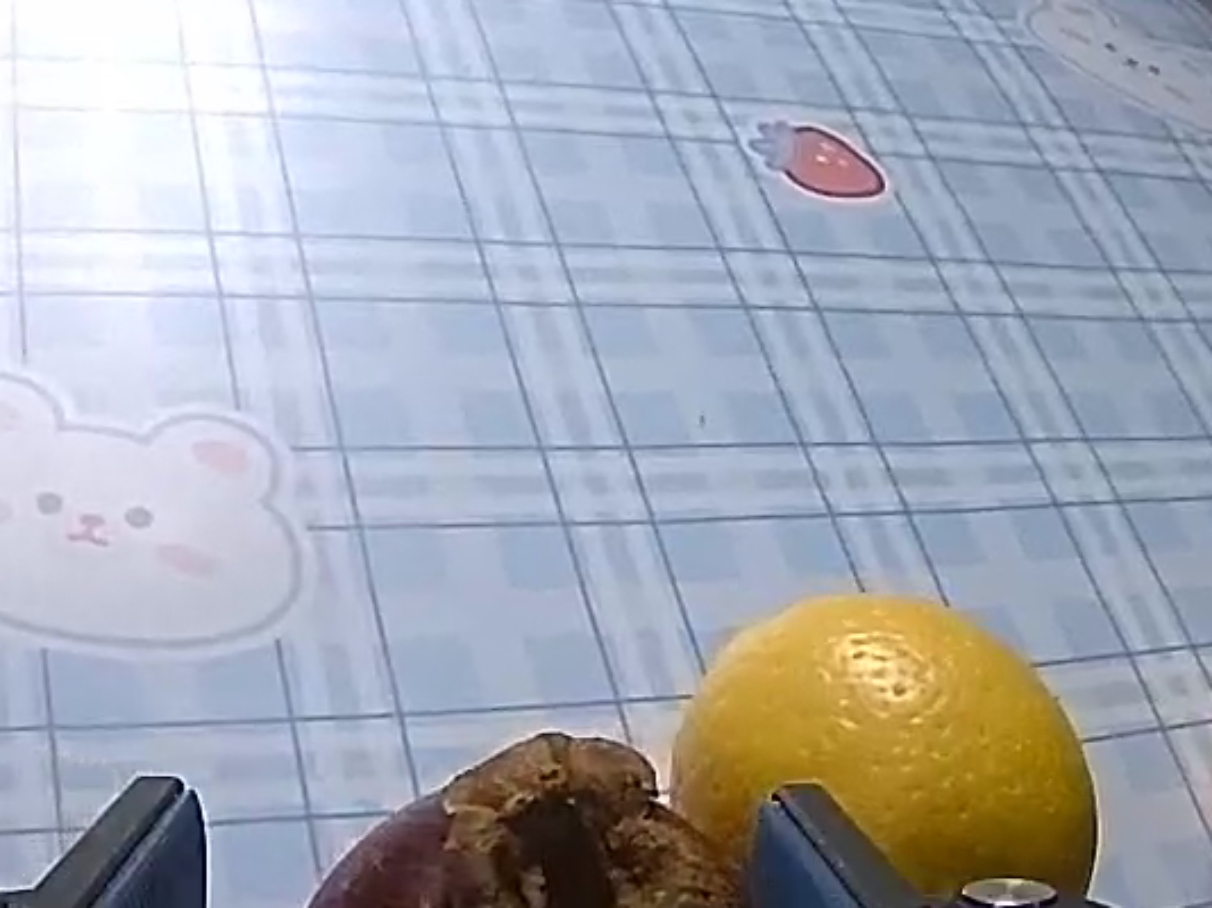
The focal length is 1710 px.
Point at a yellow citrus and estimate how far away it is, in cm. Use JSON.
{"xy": [938, 738], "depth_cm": 20.2}
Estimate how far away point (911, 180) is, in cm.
37.1
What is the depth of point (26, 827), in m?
0.219
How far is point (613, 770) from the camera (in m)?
0.178
